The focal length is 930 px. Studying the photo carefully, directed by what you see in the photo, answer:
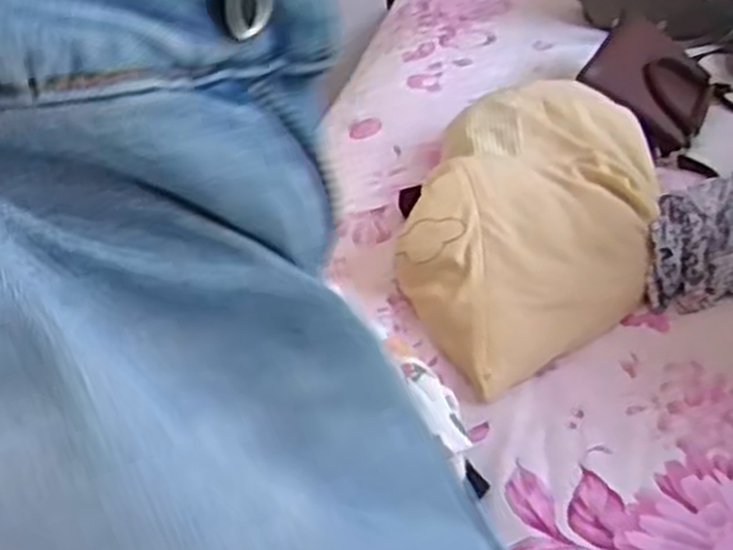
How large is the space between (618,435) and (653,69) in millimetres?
610

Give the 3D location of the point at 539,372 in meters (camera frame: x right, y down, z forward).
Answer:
(0.171, 0.097, 0.913)

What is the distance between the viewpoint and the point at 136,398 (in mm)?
204

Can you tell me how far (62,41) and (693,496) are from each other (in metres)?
0.714

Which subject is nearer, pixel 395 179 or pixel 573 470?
pixel 573 470

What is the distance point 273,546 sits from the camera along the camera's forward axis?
217 mm

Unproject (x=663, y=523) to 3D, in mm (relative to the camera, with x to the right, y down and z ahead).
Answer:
(246, 207, 759)

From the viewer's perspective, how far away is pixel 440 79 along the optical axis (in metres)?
1.481

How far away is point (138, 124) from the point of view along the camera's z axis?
19.8 cm

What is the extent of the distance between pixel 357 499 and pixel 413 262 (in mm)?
751

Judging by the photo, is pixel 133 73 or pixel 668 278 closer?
pixel 133 73

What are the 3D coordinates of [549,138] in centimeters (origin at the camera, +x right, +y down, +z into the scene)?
(22.4, -16.7, 112.8)

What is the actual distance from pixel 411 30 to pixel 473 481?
1050mm

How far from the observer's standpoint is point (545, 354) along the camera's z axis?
0.922 m

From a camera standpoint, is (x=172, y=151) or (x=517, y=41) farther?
(x=517, y=41)

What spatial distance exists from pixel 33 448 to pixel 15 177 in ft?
0.206

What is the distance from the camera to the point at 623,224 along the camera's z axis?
38.61 inches

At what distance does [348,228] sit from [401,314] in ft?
0.723

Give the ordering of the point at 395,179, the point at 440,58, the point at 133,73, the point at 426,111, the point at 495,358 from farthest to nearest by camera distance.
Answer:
the point at 440,58 → the point at 426,111 → the point at 395,179 → the point at 495,358 → the point at 133,73

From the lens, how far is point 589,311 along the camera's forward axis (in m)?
0.942

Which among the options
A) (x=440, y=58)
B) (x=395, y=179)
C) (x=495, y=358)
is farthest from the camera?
(x=440, y=58)

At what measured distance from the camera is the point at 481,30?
1.619 m

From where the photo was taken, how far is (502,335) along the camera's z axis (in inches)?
36.29
